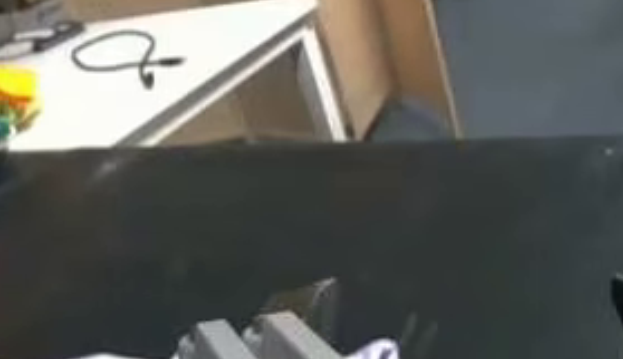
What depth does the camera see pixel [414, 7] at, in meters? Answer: 2.296 meters
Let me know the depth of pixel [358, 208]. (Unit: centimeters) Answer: 60.5 centimeters
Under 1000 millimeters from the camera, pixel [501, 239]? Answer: Yes
